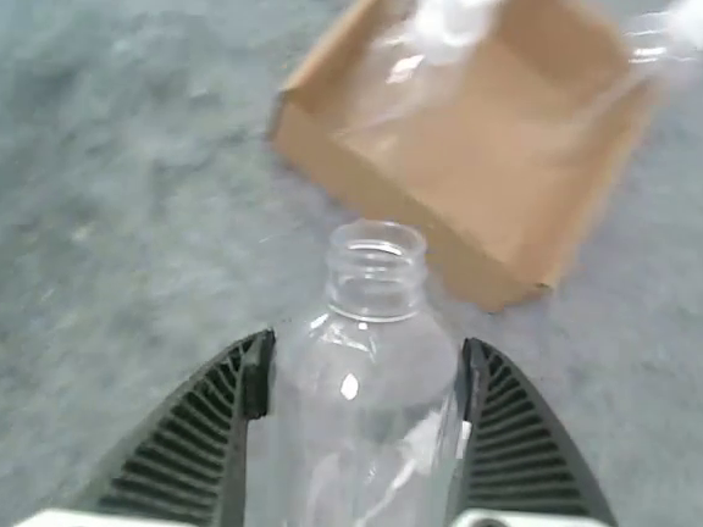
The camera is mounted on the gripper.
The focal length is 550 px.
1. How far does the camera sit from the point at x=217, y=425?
Approximately 101 millimeters.
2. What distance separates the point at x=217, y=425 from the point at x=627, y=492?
Approximately 267 millimeters.
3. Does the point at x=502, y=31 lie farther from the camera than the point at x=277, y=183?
Yes.
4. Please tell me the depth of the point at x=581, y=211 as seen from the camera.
Approximately 268 millimeters.
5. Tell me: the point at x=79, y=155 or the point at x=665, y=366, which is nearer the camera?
The point at x=79, y=155.
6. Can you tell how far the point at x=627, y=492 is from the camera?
Approximately 287 millimeters.
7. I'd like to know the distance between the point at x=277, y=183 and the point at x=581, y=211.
Approximately 152 millimeters.
